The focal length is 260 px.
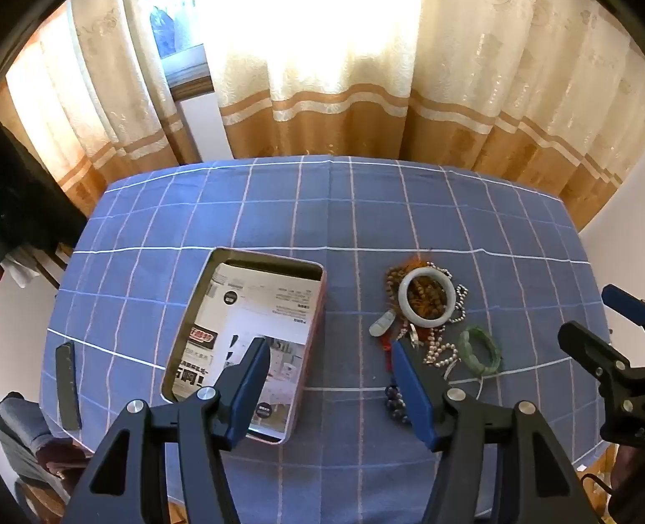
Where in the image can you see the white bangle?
(427, 297)

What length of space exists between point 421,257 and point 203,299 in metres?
0.30

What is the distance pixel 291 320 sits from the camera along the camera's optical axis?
0.30m

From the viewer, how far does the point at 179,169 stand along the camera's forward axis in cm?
46.6

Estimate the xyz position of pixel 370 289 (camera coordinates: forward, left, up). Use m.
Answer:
(0.323, -0.061, -0.035)

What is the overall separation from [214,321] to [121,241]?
285mm

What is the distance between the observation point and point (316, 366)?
0.904 feet

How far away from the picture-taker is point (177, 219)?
0.40 meters

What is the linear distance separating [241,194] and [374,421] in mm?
393

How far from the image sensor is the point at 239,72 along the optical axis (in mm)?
551

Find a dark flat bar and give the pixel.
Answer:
(67, 385)

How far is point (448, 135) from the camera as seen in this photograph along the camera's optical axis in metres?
0.68

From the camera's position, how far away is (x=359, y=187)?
0.41 metres

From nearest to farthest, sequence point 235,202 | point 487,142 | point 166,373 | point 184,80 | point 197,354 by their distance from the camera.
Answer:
point 166,373, point 197,354, point 235,202, point 184,80, point 487,142

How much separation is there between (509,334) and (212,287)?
416mm

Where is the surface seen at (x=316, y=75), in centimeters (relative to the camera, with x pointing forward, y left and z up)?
(55.9, 2.1, 50.4)

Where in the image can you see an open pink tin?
(248,336)

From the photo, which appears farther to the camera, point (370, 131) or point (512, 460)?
point (370, 131)

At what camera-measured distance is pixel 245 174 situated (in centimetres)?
43.8

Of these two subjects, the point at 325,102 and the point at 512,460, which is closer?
the point at 512,460
